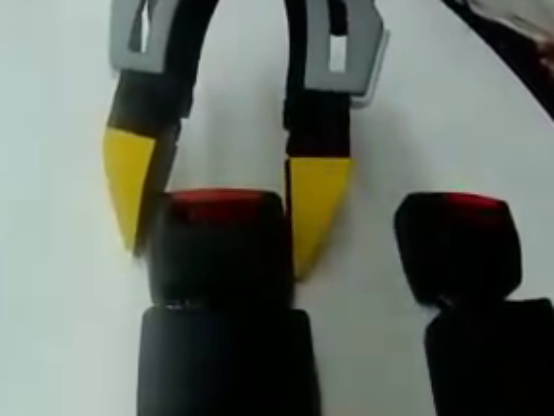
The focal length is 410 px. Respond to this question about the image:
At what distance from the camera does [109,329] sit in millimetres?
135

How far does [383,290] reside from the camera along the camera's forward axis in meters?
0.163

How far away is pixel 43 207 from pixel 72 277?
0.142 feet

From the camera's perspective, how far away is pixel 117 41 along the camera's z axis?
14.2 cm

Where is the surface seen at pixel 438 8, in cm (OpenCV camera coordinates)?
(19.4, -23.6, 42.1)

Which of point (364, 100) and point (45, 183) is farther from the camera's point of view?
point (45, 183)

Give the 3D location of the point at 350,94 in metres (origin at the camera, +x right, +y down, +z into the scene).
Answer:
(0.027, -0.041, 0.144)

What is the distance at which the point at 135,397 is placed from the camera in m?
0.120

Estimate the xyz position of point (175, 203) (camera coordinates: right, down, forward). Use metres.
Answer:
(-0.036, -0.002, 0.147)

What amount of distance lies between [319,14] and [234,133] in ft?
0.297

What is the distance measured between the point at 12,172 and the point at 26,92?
79 mm

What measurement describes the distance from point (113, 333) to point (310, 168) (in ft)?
0.300

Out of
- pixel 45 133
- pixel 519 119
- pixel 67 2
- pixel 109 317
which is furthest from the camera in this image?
pixel 67 2

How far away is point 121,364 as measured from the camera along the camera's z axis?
12.7 centimetres

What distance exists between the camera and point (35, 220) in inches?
6.35

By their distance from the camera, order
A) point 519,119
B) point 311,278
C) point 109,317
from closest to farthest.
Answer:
1. point 109,317
2. point 311,278
3. point 519,119

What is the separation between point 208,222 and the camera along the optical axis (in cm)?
14.3

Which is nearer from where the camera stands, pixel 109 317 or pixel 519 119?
pixel 109 317

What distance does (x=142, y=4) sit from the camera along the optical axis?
5.50 inches

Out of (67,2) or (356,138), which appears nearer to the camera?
(356,138)

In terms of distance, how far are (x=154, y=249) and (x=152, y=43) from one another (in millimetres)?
77

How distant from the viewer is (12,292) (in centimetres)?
13.7

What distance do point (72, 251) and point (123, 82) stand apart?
7.1 centimetres
